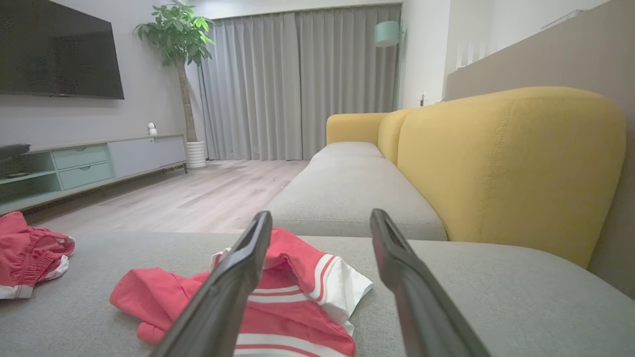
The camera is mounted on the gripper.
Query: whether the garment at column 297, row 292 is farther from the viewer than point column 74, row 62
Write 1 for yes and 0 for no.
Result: 0
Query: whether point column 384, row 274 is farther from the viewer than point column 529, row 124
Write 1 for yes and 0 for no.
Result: 0
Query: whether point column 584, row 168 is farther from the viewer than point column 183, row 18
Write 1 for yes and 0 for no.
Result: 0
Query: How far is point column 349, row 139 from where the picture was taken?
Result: 296 centimeters.
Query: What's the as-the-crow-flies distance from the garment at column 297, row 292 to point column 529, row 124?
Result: 60 centimeters.
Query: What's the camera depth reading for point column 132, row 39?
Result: 256 centimeters.
